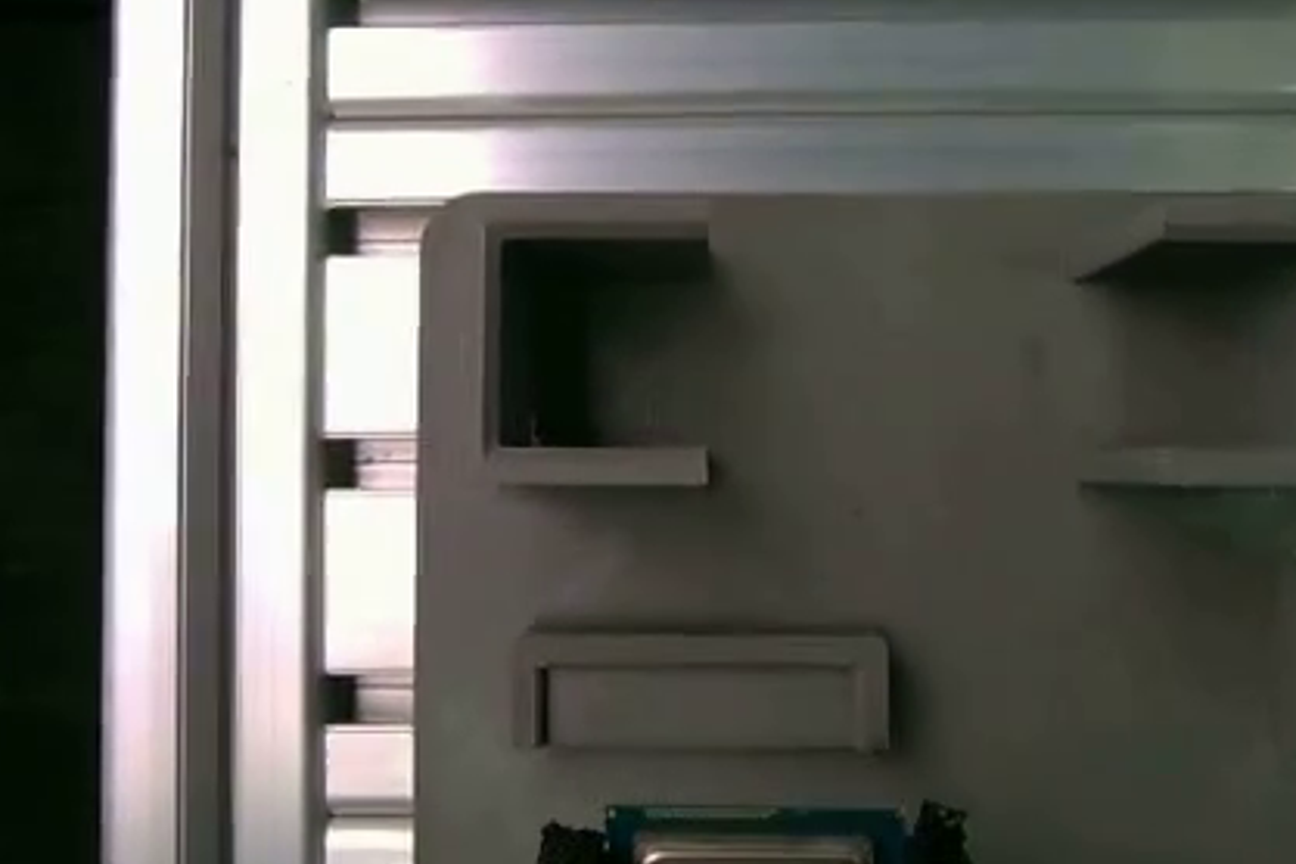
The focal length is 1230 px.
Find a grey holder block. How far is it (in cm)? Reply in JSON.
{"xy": [598, 688], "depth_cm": 19.3}
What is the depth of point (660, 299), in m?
0.21
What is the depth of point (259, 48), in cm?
21.4
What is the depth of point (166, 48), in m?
0.21
